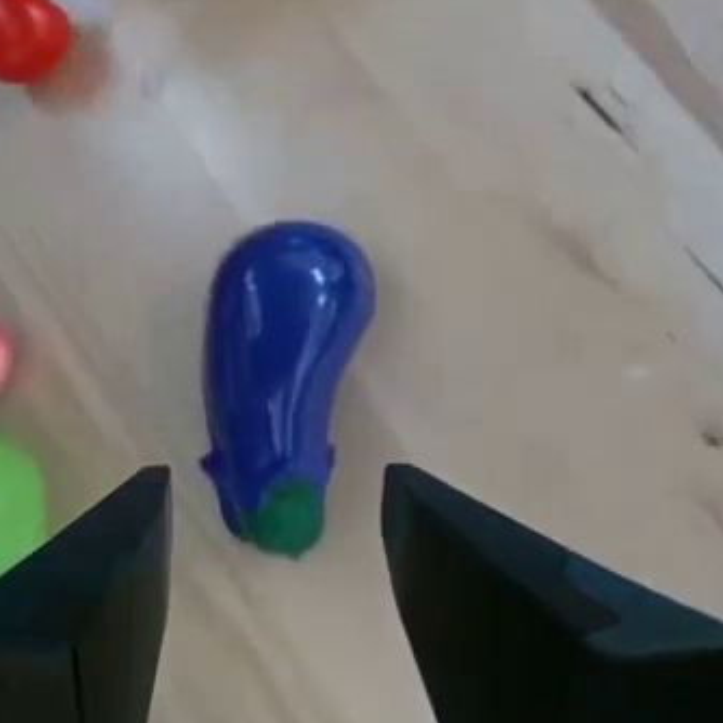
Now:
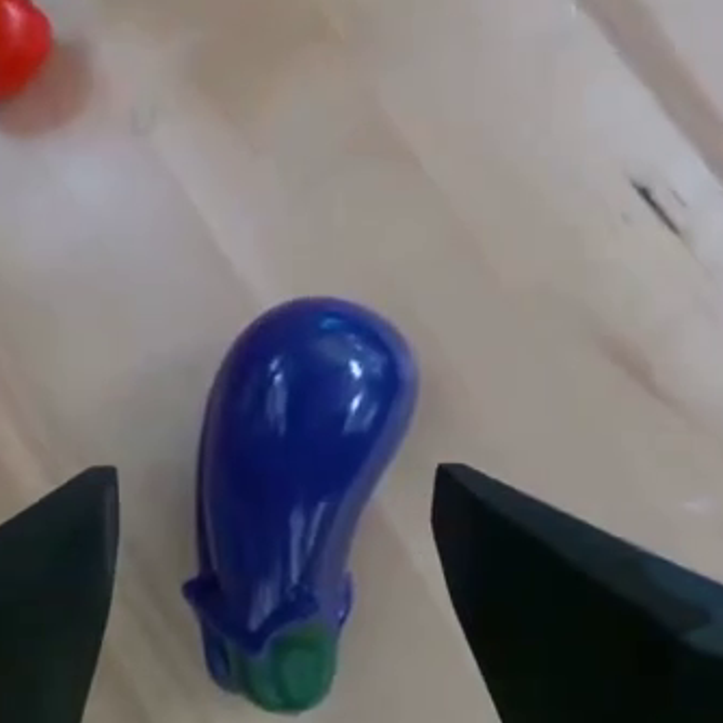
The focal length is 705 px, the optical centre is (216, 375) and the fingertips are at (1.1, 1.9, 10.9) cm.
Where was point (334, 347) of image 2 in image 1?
[298, 259]
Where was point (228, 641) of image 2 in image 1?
[235, 501]
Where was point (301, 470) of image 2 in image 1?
[278, 359]
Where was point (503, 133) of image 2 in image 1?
[458, 58]
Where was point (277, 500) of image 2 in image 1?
[260, 385]
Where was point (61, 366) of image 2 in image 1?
[101, 295]
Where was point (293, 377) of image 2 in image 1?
[264, 286]
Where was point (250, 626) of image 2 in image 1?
[249, 488]
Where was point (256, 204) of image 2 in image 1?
[247, 145]
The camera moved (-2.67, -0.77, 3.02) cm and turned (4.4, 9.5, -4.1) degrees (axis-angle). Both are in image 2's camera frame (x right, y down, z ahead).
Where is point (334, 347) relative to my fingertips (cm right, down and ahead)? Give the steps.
Match in image 1: (298, 259)
Lens distortion: small
Corrected for the turn = (298, 259) rotated by (-4.4, -9.5, 4.1) degrees = (187, 317)
Disparity in x = 187 - 334 = -147 px
Pixels from centre = 187 - 216 = -29 px
Depth = (focal length · move right - pixels from centre · move ahead) / disparity = (705 · (-2.67) - (-29) · 3.02) / (-147) = (-1882.35 - (-87.58)) / (-147) = -1794.77 / (-147) = 12.2 cm
Right of the camera = (x - centre x) · depth / focal length = (334 - 216) · 12.2 / 705 = 2.0 cm
Down from the camera = (y - centre y) · depth / focal length = (347 - 375) · 12.2 / 705 = -0.5 cm
From the fingertips = (right, down, depth) - fingertips = (2.0, -0.5, 12.2) - (1.1, 1.9, 10.9) = (0.9, -2.4, 1.3) cm
Between the fingers? no
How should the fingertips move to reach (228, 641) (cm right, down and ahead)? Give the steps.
Match in image 1: (235, 501)
Lens distortion: small
Corrected for the turn = (235, 501) rotated by (-4.4, -9.5, 4.1) degrees = (105, 556)
Disparity in x = 105 - 228 = -123 px
Pixels from centre = 105 - 216 = -111 px
Depth = (focal length · move right - pixels from centre · move ahead) / disparity = (705 · (-2.67) - (-111) · 3.02) / (-123) = (-1882.35 - (-335.22)) / (-123) = -1547.13 / (-123) = 12.6 cm
Right of the camera = (x - centre x) · depth / focal length = (228 - 216) · 12.6 / 705 = 0.2 cm
Down from the camera = (y - centre y) · depth / focal length = (641 - 375) · 12.6 / 705 = 4.8 cm
From the fingertips = (right, down, depth) - fingertips = (0.2, 4.8, 12.6) - (1.1, 1.9, 10.9) = (-0.9, 2.9, 1.7) cm
Between the fingers? no
